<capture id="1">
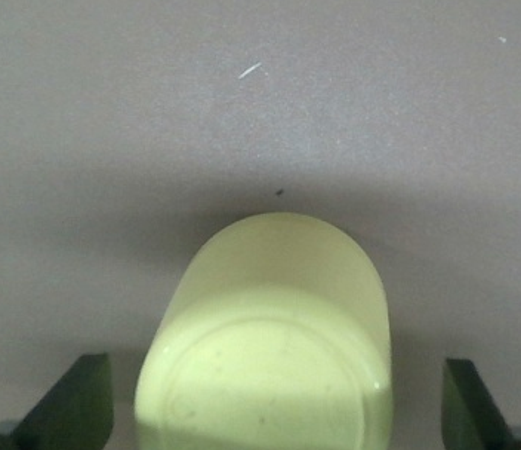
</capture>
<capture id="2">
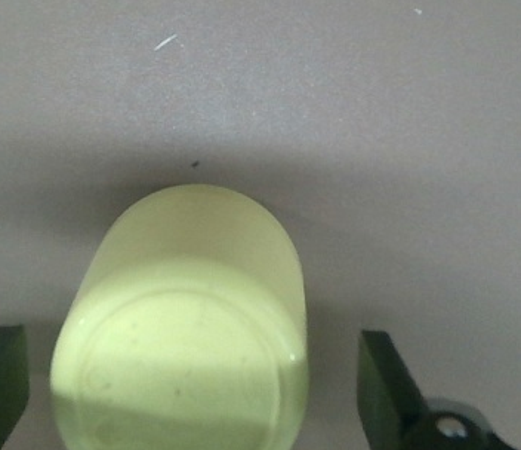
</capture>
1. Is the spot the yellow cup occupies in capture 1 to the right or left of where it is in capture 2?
Right
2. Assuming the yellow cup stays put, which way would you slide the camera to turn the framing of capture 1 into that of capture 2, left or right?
Right
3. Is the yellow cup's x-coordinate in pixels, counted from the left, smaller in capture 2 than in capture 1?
Yes
